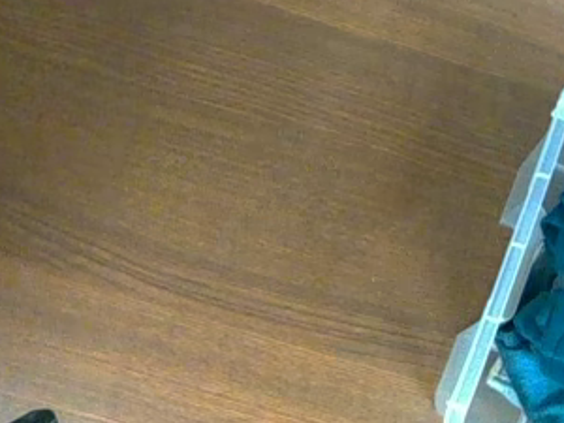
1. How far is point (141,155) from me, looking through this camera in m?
0.54
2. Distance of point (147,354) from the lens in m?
0.50
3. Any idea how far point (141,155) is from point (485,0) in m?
0.34
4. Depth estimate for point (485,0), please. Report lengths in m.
0.55
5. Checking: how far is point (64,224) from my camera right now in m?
0.53
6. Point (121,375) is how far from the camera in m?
0.50
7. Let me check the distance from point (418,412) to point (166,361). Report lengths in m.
0.21
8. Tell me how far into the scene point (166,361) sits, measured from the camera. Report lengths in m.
0.50
